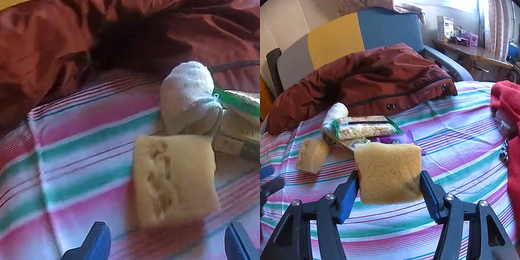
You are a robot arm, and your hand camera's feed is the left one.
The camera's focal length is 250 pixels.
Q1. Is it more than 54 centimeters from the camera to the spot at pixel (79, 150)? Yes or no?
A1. No.

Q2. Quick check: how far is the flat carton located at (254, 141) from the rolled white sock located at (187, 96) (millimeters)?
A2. Close to 69 millimeters.

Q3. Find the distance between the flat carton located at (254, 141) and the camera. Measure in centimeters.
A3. Close to 19.3 centimeters.

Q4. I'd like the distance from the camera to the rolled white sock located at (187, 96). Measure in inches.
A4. Depth: 8.0 inches.

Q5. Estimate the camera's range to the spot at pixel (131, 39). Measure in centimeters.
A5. 28.5 centimeters from the camera.

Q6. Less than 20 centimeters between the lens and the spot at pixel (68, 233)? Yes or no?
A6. Yes.

